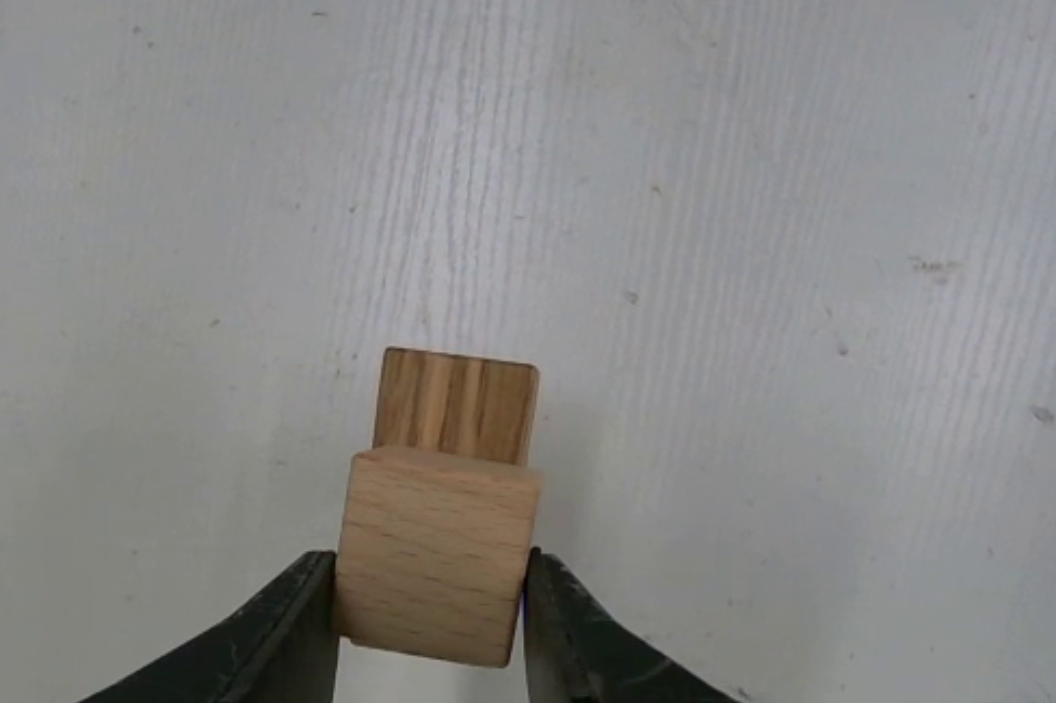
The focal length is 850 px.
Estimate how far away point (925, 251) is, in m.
0.244
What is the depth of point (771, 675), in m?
0.262
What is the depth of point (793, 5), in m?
0.242
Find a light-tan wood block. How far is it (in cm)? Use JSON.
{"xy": [438, 522], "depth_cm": 13.2}
